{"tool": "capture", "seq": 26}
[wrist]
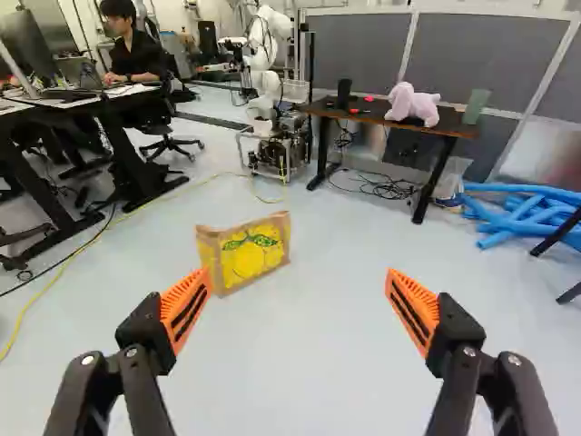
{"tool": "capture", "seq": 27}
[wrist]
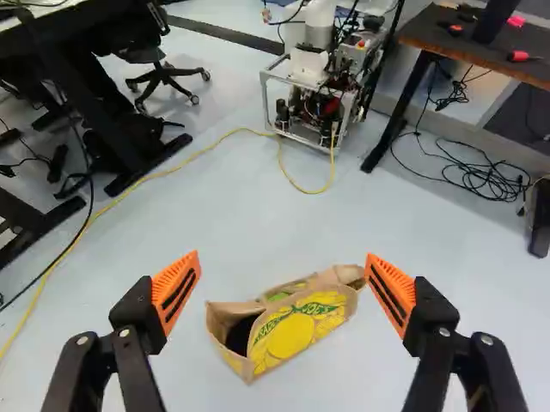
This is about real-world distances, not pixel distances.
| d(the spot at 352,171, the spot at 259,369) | 105.3 cm. |
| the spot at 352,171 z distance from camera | 120.8 cm. |
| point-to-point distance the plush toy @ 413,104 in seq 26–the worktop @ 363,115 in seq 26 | 28.2 cm. |
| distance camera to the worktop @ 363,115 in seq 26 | 136.7 cm. |
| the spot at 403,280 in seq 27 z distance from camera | 14.1 cm. |
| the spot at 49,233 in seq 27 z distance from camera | 101.5 cm. |
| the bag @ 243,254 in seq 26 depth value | 113.6 cm. |
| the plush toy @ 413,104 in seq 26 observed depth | 121.3 cm. |
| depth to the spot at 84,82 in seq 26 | 119.0 cm. |
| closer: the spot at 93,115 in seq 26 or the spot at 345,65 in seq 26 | The spot at 93,115 in seq 26. |
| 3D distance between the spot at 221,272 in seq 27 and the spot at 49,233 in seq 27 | 94.0 cm. |
